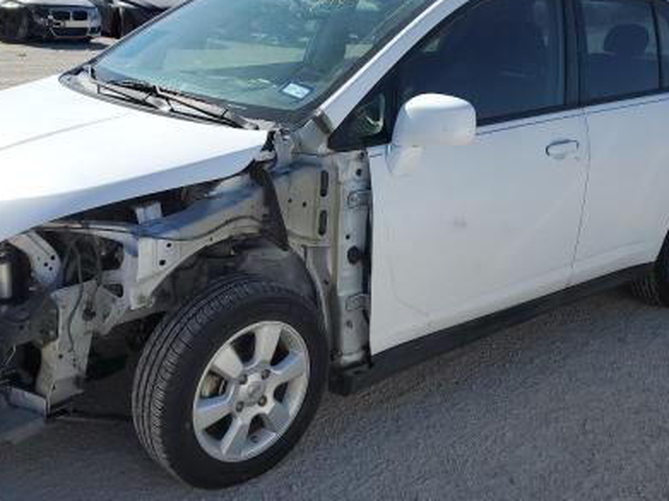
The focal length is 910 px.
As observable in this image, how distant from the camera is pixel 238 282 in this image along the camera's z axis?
10.1 feet

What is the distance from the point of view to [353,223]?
129 inches

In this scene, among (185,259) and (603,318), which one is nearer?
(185,259)

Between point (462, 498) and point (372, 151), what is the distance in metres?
1.28

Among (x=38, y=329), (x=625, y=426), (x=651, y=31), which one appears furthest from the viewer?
(x=651, y=31)

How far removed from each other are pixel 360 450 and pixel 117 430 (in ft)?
3.10

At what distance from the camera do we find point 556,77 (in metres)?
4.02

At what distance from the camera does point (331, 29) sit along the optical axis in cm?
371

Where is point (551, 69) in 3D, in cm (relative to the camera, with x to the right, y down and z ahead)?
(94, -79, 400)

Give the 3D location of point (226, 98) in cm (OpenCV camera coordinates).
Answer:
(-42, -59, 350)

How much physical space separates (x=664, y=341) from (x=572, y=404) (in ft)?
3.27

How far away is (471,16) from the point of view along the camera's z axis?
3.68 m

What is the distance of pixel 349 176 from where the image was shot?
10.6ft

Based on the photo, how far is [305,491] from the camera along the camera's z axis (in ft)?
10.7

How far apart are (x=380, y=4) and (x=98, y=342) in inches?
69.0

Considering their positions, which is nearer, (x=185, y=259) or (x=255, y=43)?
(x=185, y=259)

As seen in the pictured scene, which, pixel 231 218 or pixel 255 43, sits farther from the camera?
pixel 255 43

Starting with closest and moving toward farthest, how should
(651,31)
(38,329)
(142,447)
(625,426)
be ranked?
(38,329), (142,447), (625,426), (651,31)

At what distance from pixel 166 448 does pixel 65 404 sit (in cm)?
37

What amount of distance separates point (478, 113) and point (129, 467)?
6.28ft

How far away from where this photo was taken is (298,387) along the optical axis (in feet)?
10.8

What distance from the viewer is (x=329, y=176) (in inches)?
126

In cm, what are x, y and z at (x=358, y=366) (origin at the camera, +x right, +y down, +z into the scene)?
(9, 44, 350)
